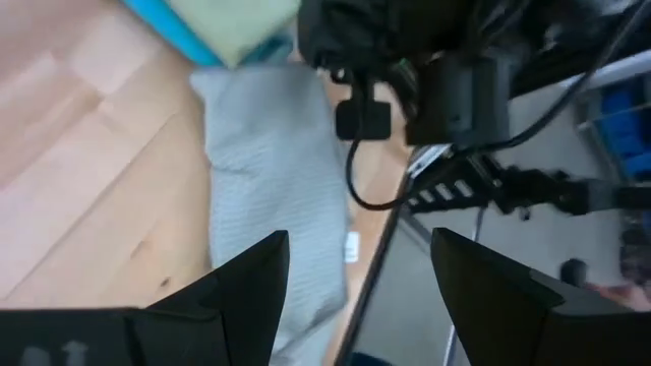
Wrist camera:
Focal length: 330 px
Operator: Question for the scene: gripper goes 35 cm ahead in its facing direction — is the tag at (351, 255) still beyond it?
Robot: no
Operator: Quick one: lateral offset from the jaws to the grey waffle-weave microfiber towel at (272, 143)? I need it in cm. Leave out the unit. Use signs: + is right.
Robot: -6.8
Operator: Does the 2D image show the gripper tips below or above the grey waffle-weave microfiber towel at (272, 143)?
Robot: below
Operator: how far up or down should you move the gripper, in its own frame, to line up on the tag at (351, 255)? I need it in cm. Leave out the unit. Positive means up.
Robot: -15.4
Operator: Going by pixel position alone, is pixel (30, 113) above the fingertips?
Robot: yes
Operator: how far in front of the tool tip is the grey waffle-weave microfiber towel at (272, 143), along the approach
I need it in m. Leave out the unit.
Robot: 0.233
